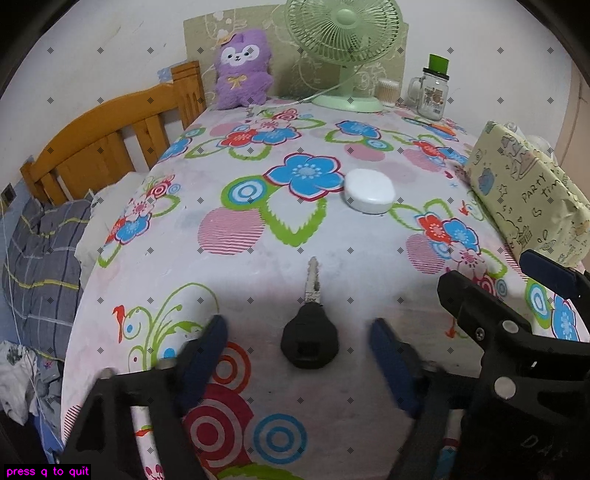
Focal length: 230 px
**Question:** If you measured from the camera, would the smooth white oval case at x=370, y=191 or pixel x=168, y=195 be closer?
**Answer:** The smooth white oval case at x=370, y=191

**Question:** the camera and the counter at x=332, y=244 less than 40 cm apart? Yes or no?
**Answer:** Yes

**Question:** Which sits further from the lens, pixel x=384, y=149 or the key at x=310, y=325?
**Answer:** Pixel x=384, y=149

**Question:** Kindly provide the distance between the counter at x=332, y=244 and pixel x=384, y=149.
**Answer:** About 19.9 cm

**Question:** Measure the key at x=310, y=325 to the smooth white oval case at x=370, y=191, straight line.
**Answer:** About 12.2 cm

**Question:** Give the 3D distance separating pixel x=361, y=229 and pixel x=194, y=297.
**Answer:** About 13.4 cm

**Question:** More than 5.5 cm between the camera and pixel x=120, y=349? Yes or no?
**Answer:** Yes

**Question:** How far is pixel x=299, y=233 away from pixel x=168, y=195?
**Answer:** About 15.5 cm

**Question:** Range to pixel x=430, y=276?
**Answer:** About 14.6 cm

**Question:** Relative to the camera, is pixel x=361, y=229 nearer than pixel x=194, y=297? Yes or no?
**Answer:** No

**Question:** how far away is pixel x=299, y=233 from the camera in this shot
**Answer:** About 17.2 cm

